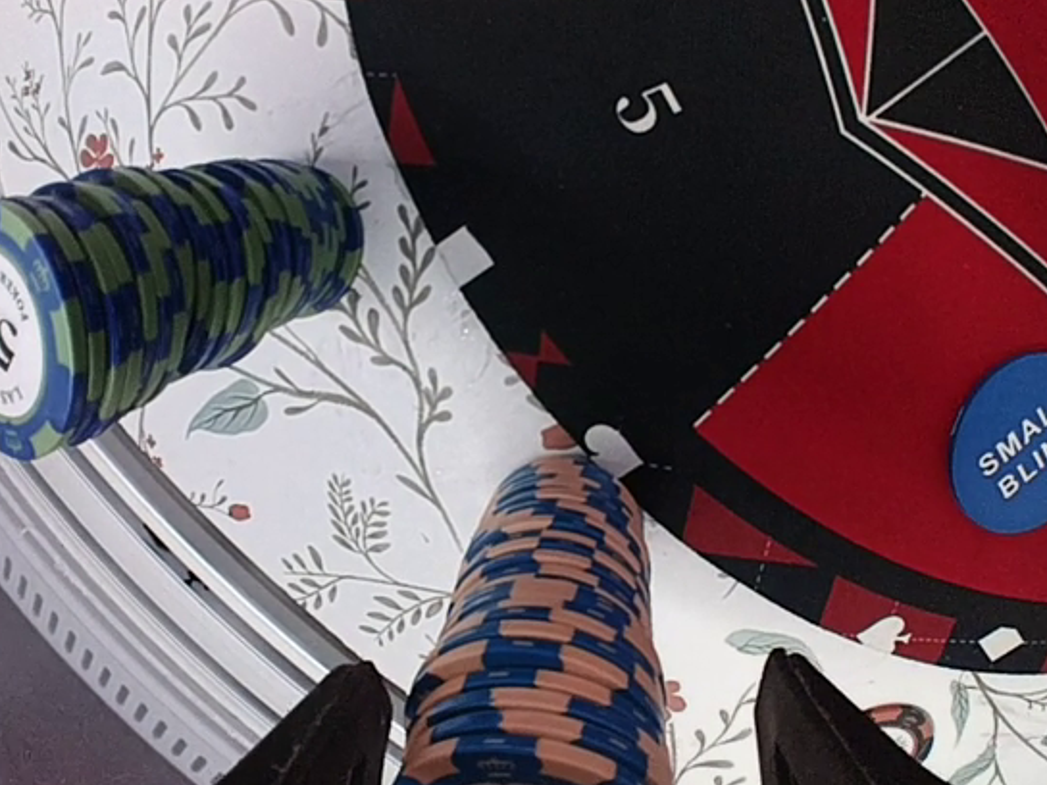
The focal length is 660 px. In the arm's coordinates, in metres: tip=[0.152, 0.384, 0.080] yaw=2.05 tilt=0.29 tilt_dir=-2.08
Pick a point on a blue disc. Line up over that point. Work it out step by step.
Blue disc: at (1028, 431)
Where the gripper would land: (568, 695)
Gap right in the image ≈ 0.109 m
Gap up in the image ≈ 0.022 m
Image right, in the arm's axes = (cos(yaw), sin(yaw)) = (cos(2.05), sin(2.05)) = (-0.461, 0.887)
Image up, in the arm's axes = (-sin(yaw), cos(yaw)) = (-0.887, -0.461)
Move = gap right * image right + gap up * image up = 0.109 * (-0.461, 0.887) + 0.022 * (-0.887, -0.461) = (-0.070, 0.087) m
New position = tip + move = (0.152, 0.384) + (-0.070, 0.087) = (0.082, 0.471) m
Distance to move = sqrt((-0.070)^2 + 0.087^2) = 0.112 m
Lined up before the move (within 0.02 m)? 0.112 >= 0.02, so no
